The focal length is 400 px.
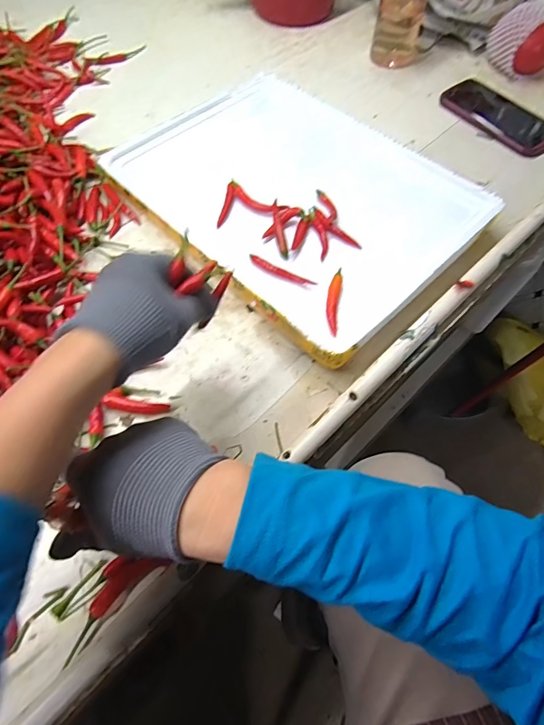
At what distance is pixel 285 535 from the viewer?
22.1 centimetres

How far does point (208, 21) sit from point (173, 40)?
0.09m

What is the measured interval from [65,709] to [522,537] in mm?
318

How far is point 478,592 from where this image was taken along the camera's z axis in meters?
0.22

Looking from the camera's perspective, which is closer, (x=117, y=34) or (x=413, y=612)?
(x=413, y=612)

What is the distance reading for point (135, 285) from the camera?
0.25 metres

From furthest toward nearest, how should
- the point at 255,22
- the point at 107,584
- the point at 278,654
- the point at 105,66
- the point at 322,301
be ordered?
the point at 278,654 → the point at 255,22 → the point at 105,66 → the point at 322,301 → the point at 107,584

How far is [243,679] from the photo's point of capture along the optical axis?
2.624ft

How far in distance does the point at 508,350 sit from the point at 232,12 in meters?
0.97

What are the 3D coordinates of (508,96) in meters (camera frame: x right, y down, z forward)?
(0.360, -0.405, 0.616)

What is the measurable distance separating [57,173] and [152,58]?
33.0 centimetres

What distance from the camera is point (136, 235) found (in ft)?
1.60

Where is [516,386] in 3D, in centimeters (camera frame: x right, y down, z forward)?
(64.5, 6.3, 106.5)

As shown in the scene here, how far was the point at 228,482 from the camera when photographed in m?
0.23

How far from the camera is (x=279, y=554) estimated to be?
0.22 m

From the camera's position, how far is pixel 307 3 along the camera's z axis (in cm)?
70.9

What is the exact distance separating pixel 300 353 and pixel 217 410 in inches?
3.99

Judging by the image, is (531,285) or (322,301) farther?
(531,285)

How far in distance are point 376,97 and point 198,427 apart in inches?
22.80

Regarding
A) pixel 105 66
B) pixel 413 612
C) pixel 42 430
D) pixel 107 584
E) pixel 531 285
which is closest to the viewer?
pixel 42 430

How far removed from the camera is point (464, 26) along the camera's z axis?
67.1 cm

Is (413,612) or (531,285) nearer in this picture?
(413,612)

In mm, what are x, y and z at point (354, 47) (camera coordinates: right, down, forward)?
(140, -536, 688)
